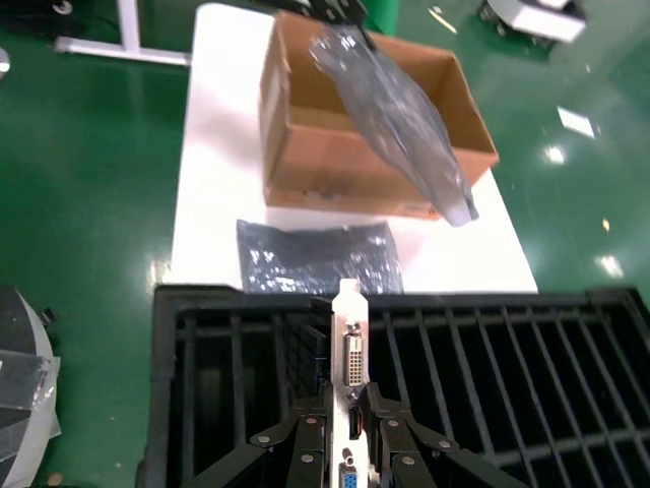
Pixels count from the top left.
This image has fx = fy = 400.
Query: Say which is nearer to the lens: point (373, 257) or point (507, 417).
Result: Point (507, 417).
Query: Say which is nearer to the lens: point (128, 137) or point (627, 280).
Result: Point (128, 137).
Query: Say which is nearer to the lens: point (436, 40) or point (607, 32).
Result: Point (436, 40).
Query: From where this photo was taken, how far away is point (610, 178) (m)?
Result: Around 2.4 metres.
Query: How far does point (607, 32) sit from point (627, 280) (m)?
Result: Around 2.9 metres.
